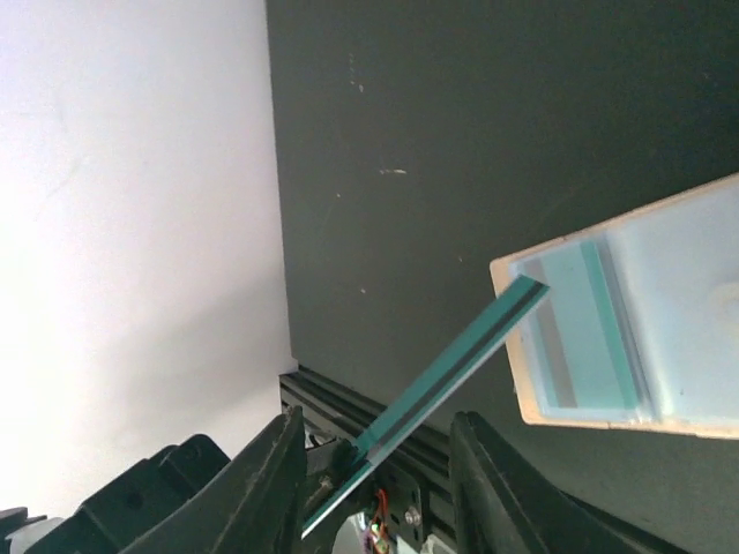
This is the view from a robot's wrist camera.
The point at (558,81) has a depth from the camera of 247 mm.
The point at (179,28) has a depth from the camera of 678 mm.
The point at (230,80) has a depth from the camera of 712 mm.
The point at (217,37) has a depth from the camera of 704 mm.
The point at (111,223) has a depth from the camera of 634 mm.
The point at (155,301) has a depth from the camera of 660 mm.
